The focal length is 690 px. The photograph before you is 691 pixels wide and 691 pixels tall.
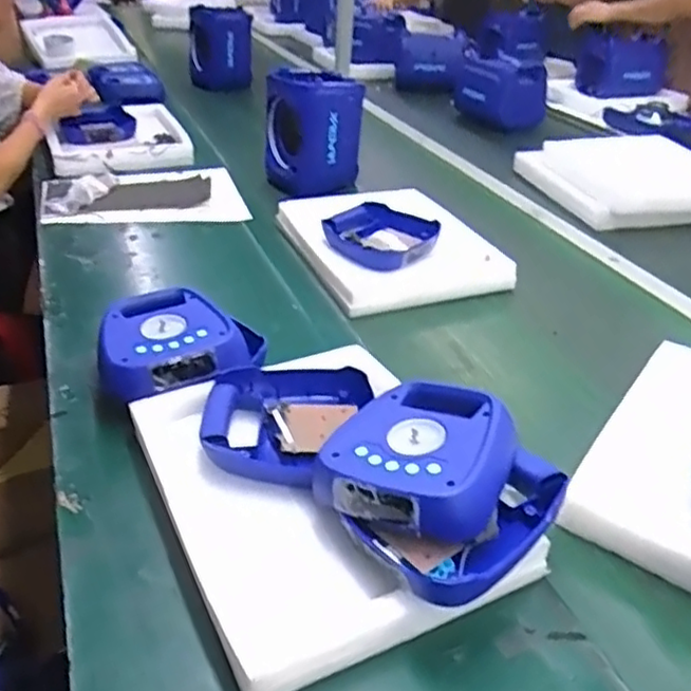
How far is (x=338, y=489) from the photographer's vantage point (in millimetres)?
592

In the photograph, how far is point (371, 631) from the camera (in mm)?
530

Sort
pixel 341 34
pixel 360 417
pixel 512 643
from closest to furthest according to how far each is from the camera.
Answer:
pixel 512 643, pixel 360 417, pixel 341 34

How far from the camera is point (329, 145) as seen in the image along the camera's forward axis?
143.5 centimetres

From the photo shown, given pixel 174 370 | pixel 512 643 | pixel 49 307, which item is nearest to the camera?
pixel 512 643

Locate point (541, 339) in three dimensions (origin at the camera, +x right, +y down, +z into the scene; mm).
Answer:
(286, -8, 1012)

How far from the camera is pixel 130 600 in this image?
582 millimetres

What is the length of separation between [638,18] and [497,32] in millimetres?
588

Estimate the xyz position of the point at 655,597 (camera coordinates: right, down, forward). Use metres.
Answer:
(0.297, 0.241, 0.665)

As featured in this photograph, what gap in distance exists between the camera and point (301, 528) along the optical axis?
634 millimetres

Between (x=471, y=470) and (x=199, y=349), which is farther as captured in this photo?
(x=199, y=349)

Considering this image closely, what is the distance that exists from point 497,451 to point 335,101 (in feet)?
3.237

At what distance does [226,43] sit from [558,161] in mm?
1178

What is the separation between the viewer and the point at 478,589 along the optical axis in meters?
0.539

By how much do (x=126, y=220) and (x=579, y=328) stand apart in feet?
2.662

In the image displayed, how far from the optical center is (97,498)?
26.66 inches

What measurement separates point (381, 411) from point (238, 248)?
591 mm

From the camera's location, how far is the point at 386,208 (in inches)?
49.38

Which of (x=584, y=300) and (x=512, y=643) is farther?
(x=584, y=300)

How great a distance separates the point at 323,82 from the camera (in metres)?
1.352

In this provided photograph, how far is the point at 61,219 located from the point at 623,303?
3.136 ft

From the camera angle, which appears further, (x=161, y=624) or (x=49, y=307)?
(x=49, y=307)

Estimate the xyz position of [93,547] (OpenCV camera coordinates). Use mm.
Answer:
(-227, 182, 625)
